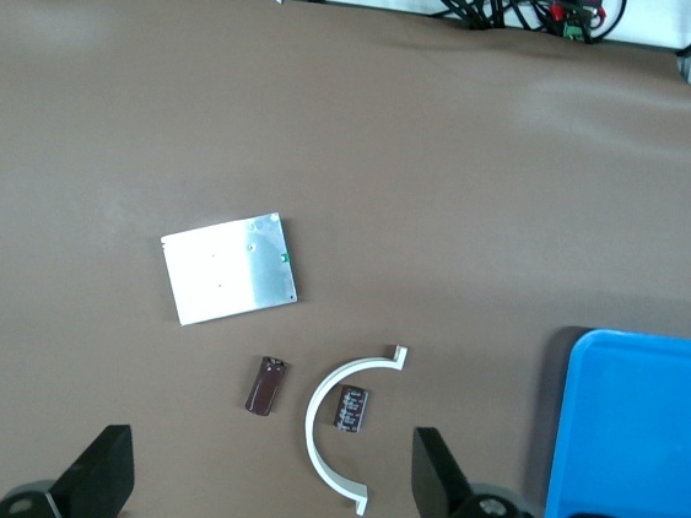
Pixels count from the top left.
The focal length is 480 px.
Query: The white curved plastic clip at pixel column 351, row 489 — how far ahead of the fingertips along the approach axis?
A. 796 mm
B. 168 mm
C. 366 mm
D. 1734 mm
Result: C. 366 mm
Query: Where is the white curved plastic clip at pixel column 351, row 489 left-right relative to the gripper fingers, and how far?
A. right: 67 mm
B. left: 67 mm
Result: A. right: 67 mm
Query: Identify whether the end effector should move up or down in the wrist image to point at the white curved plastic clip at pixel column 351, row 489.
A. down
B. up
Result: A. down
